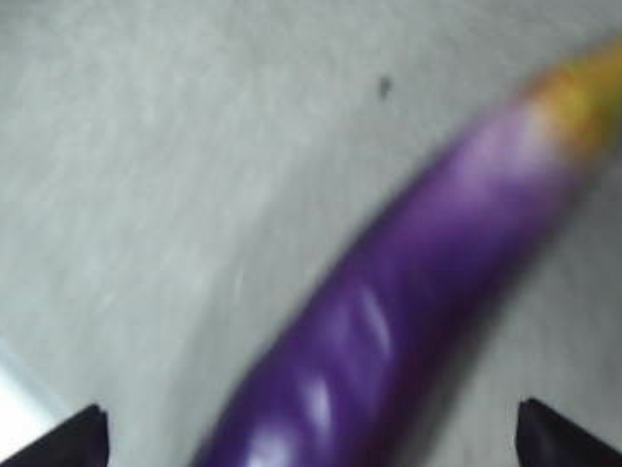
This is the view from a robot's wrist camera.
### what's the side-to-side gap from the fingers to the eggplant near (393,348)
(in millimetres)
Right 20 millimeters

### Robot self-check: advance 200 millimeters in gripper direction; still short of the eggplant near (393,348)? Yes or no?
No

